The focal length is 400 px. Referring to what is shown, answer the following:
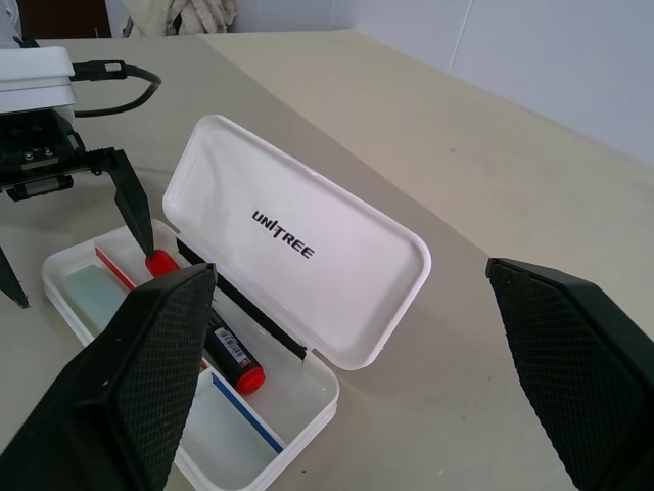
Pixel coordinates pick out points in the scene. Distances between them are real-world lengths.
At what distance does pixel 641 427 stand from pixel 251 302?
0.228 m

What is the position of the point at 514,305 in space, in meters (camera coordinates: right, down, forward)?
(0.044, 0.013, 0.090)

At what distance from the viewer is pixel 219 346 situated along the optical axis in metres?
0.237

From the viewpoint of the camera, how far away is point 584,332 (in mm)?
67

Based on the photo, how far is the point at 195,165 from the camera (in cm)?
30.3

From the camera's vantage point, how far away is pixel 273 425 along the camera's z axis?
22.3 cm

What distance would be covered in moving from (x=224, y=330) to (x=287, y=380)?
0.160 ft

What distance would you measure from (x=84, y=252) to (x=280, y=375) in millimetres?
162

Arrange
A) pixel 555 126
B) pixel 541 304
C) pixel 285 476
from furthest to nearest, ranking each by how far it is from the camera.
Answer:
pixel 555 126 > pixel 285 476 > pixel 541 304

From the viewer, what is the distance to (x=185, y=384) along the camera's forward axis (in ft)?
0.263

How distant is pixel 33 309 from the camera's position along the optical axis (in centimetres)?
25.8

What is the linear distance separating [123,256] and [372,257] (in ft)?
0.604

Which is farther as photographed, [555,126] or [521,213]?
[555,126]

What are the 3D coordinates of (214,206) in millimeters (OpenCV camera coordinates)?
(-77, -29, 296)

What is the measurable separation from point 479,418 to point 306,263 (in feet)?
0.467

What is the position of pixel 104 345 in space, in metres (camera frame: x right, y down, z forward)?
(-0.034, 0.016, 0.064)

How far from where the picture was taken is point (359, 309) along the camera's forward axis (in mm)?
239

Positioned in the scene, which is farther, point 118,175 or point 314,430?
point 118,175

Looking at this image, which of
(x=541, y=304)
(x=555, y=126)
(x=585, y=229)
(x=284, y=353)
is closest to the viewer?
(x=541, y=304)

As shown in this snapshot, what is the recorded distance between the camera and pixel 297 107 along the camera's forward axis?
0.540 metres

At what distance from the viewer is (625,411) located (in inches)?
2.29

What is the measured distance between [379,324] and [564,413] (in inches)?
6.32

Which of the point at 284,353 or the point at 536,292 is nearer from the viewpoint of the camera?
the point at 536,292
